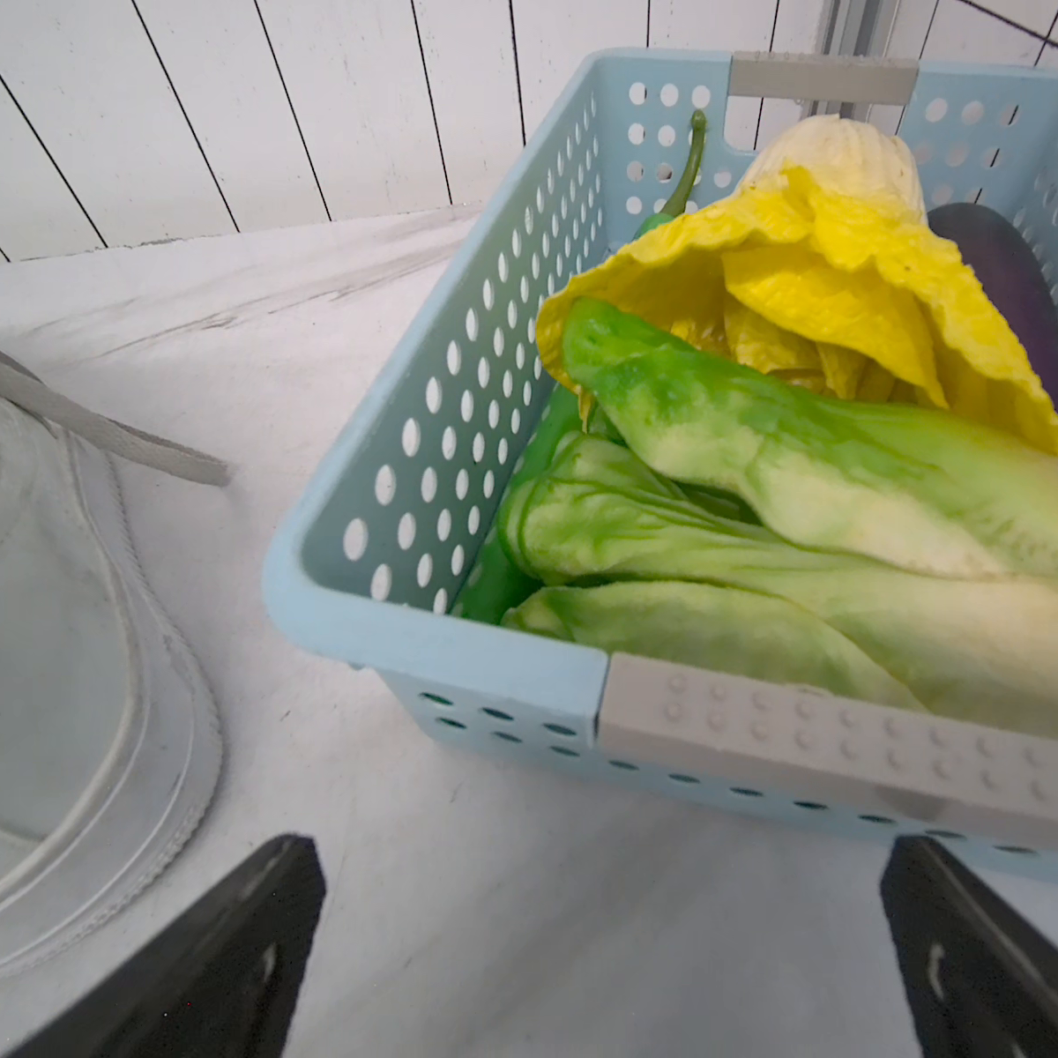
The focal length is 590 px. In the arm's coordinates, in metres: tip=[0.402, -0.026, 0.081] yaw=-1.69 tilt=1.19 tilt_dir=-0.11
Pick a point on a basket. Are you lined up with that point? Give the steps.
Basket: pixel (420, 439)
Spot straight below the gripper: (607, 939)
Offset right in the image ≈ -0.047 m
Offset up in the image ≈ 0.088 m
Image right, in the arm's axes = (cos(yaw), sin(yaw)) = (cos(-1.69), sin(-1.69)) = (-0.119, -0.993)
Image up, in the arm's axes = (-sin(yaw), cos(yaw)) = (0.993, -0.119)
Move = offset right * image right + offset up * image up = -0.047 * (-0.119, -0.993) + 0.088 * (0.993, -0.119) = (0.093, 0.036) m
Goal = tip + move = (0.402, -0.026) + (0.093, 0.036) = (0.495, 0.010) m
Distance to move = sqrt(0.093^2 + 0.036^2) = 0.100 m
Lined up (within 0.02 m)? 0.100 >= 0.02, so no
